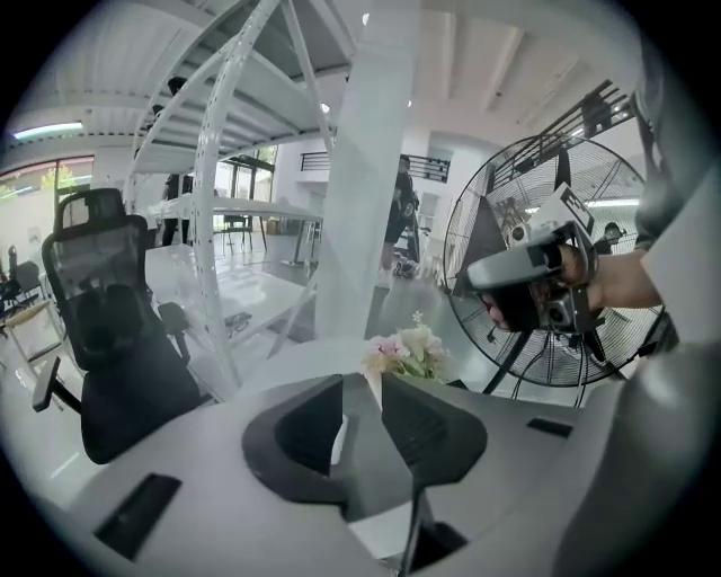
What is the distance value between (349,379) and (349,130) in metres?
0.784

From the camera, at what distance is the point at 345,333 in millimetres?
784

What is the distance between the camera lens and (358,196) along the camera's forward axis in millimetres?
574

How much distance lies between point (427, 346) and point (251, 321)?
1.988 feet

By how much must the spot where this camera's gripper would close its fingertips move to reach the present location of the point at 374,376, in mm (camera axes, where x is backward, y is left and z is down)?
(-168, -16, 102)

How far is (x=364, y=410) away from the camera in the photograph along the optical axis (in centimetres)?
26.7

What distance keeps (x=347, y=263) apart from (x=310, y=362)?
1.310 ft

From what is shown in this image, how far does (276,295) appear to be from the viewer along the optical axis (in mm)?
798

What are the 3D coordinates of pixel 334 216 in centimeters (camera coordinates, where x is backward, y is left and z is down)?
(-62.0, 10.3, -27.6)

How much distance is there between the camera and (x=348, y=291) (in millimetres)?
706

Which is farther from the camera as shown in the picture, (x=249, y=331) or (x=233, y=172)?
(x=233, y=172)

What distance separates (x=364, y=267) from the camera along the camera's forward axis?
0.656 meters

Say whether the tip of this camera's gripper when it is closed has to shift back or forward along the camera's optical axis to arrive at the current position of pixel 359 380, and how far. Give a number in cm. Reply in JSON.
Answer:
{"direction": "forward", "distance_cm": 19.3}

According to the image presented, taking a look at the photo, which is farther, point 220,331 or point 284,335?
point 284,335

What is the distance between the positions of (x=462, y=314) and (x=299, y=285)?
0.843 metres

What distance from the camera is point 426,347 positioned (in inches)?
10.96

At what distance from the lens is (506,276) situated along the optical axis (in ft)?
0.390

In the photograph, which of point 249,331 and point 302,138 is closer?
point 249,331

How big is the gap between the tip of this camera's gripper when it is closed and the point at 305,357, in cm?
35.7

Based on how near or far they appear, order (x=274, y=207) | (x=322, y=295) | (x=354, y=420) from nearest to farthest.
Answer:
(x=354, y=420), (x=274, y=207), (x=322, y=295)

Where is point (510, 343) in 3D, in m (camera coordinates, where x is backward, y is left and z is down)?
(-0.490, -0.552, 0.202)

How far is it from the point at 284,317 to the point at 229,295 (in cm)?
31.2

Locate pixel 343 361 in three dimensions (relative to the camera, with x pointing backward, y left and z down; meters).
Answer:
(-0.423, 0.047, 0.191)

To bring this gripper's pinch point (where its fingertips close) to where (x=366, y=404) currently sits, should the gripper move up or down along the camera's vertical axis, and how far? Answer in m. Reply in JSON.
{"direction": "down", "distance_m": 0.158}

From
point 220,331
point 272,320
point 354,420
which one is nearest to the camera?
point 354,420

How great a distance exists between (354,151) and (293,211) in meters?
0.312

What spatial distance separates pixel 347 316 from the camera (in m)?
0.746
